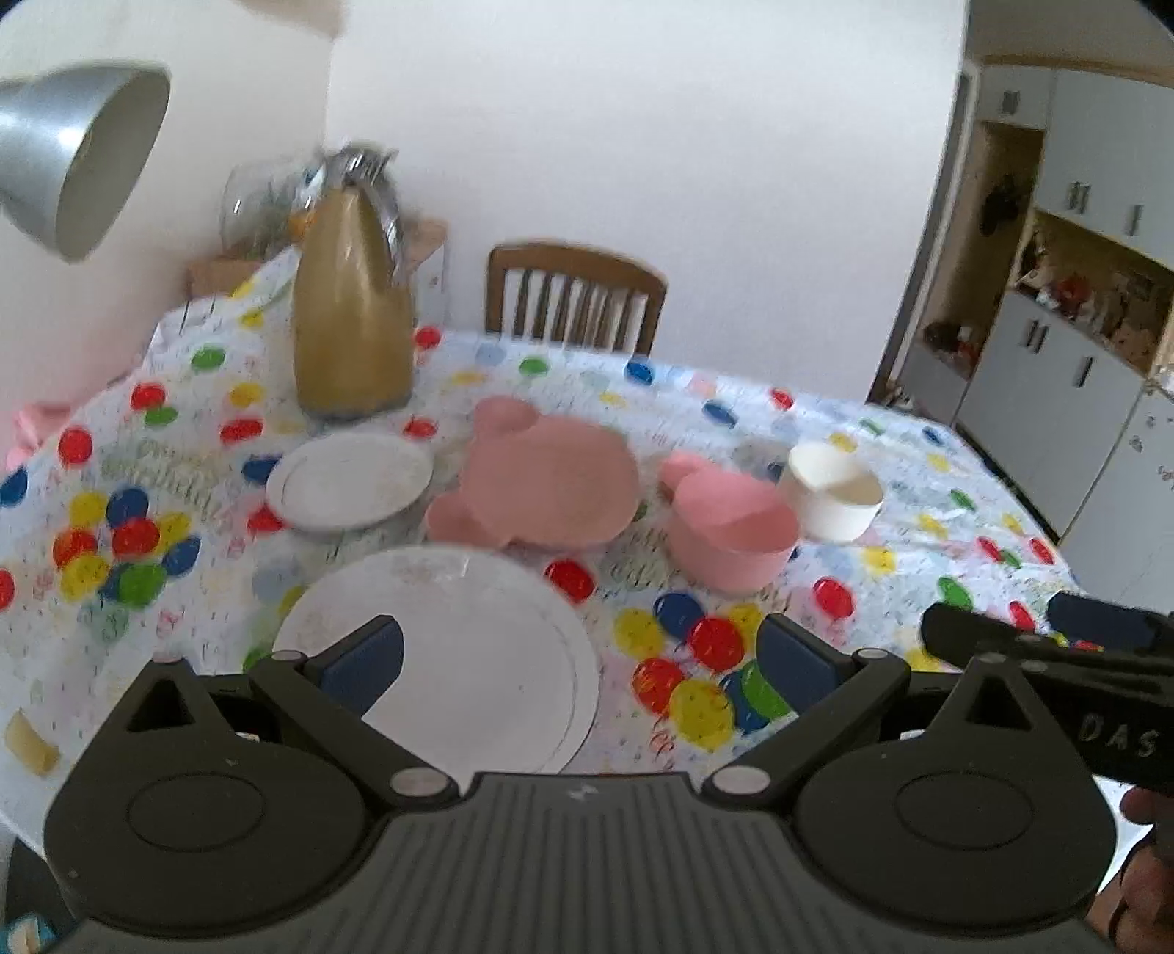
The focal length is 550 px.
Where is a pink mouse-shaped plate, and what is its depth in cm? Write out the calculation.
Location: (547, 477)
Endpoints: (462, 464), (632, 518)
Span in pixels = sqrt((632 - 462)**2 + (518 - 464)**2) = 178 px
Actual span ~ 15.8 cm
Distance = focal length * actual span / span in pixels = 550 * 15.8 / 178 = 48.8 cm
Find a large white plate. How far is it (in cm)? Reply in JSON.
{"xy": [455, 660], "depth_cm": 35.1}
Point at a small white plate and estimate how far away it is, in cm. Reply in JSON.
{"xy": [351, 478], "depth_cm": 47.6}
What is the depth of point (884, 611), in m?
0.445
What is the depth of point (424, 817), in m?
0.052
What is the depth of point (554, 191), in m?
1.225
